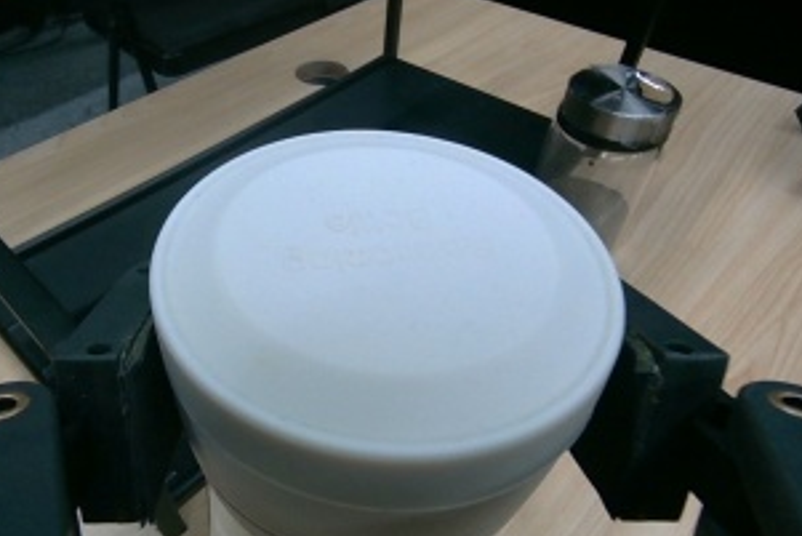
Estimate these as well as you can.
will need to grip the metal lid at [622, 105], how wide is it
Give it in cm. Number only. 5.7
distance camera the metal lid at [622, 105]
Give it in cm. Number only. 31.2
